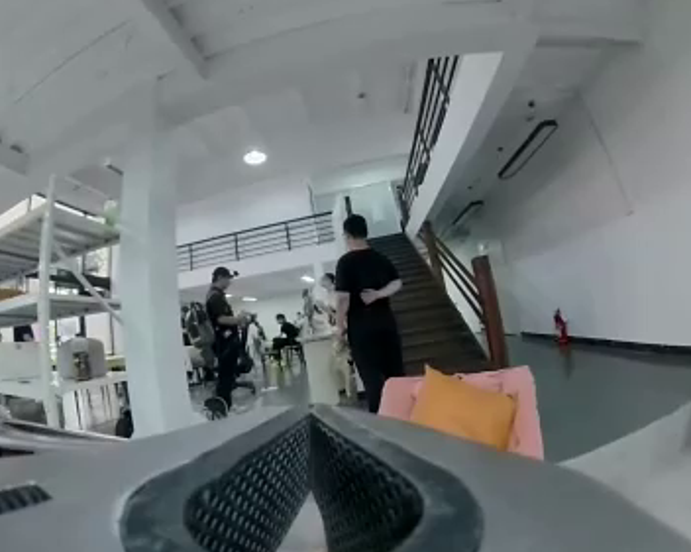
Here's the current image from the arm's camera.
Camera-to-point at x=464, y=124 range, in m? 2.56
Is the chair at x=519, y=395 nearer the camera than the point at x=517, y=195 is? yep
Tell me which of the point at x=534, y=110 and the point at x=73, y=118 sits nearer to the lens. point at x=73, y=118
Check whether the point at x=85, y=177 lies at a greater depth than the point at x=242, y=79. yep
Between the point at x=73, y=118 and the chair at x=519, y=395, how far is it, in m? 3.19
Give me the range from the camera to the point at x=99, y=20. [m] 0.94
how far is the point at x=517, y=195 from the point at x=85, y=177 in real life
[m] 8.55
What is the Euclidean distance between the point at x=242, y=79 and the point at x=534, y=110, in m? 2.95
